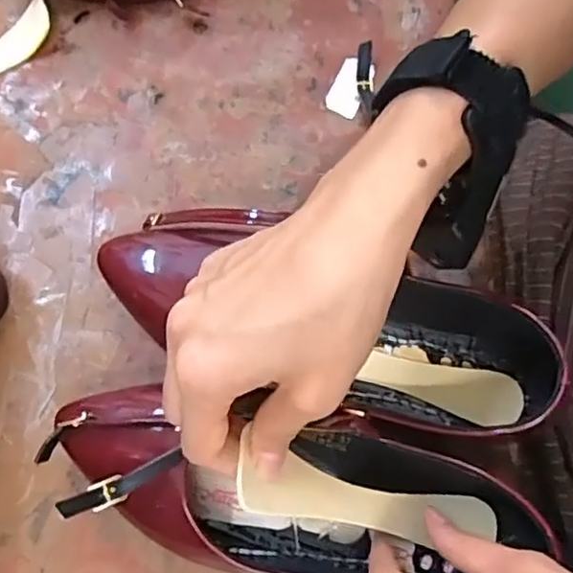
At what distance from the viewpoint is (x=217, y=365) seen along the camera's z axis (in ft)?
0.75

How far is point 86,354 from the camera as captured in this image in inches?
14.05

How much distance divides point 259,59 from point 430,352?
0.21 metres

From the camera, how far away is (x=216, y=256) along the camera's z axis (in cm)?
27.1

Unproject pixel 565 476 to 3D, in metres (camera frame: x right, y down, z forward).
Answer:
(0.163, 0.111, 0.384)

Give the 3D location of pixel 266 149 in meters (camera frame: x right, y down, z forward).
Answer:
(-0.013, -0.084, 0.384)

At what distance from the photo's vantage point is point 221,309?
236 mm

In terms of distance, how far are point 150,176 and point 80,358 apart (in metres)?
0.12

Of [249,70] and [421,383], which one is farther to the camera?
[249,70]

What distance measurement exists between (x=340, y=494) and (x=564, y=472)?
161 millimetres

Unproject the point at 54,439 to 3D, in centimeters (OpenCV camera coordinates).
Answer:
(-11.6, 7.5, 31.1)

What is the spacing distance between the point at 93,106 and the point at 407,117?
9.04 inches

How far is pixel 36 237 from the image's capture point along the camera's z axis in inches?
14.61

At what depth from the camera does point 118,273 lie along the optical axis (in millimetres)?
345

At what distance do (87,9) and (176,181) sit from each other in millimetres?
134

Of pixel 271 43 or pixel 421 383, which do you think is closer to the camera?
pixel 421 383

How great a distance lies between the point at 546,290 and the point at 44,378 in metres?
0.31

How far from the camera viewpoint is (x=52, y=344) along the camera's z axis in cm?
35.8

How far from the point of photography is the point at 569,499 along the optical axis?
15.18 inches

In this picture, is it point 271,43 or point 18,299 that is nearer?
point 18,299

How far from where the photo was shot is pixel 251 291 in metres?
0.23
